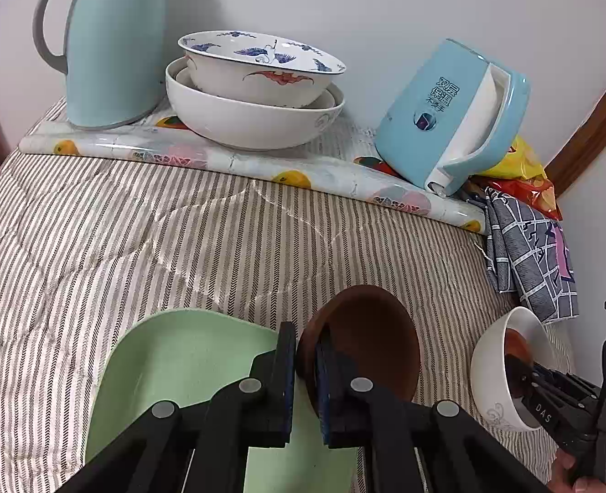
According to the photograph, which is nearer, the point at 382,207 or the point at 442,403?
the point at 442,403

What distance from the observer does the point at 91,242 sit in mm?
180

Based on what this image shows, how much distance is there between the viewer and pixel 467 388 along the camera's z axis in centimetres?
21.1

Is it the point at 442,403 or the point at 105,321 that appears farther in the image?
the point at 105,321

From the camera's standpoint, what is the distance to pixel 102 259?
0.18 metres

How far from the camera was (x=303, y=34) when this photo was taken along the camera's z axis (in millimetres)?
305

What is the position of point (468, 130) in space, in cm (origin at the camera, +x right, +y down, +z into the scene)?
(18.6, -13.3, 25.8)

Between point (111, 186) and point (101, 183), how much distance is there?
0.01 metres

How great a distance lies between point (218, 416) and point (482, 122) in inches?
13.16

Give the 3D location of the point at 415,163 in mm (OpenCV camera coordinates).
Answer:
(141, -106, 322)

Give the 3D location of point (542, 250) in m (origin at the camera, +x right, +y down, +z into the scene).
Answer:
(0.379, 0.000, 0.323)

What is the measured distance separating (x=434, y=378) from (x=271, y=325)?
15.0 centimetres

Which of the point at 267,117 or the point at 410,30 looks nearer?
the point at 267,117

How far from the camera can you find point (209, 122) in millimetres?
218

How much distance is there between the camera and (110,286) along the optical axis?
16.9cm

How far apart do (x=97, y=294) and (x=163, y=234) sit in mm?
72

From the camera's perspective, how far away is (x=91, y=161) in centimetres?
21.9

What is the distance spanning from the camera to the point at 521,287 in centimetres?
27.1

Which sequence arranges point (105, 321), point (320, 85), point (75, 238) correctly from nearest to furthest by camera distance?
point (105, 321), point (75, 238), point (320, 85)

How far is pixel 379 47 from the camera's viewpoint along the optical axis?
32.0 centimetres

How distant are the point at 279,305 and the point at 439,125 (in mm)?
268

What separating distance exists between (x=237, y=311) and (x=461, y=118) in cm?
30.6

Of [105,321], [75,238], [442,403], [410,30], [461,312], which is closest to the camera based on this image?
[442,403]
